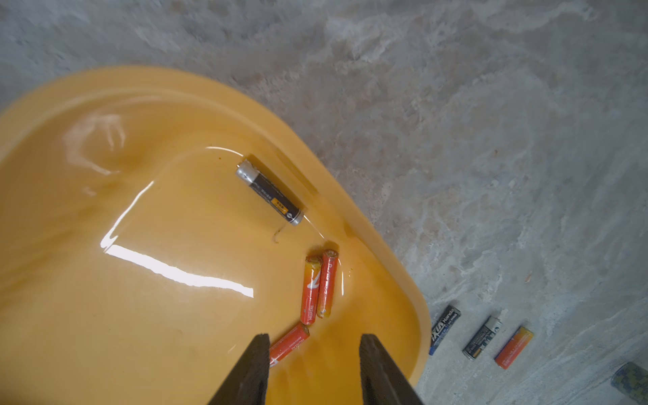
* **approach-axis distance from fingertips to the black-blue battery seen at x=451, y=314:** 7.3cm
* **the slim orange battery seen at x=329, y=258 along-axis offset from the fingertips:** 5.6cm
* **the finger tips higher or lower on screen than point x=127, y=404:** higher
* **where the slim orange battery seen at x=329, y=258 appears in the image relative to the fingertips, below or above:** above
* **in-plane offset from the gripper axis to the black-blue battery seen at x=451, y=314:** right 11.3cm, down 6.7cm
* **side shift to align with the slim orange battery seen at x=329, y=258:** right 0.9cm
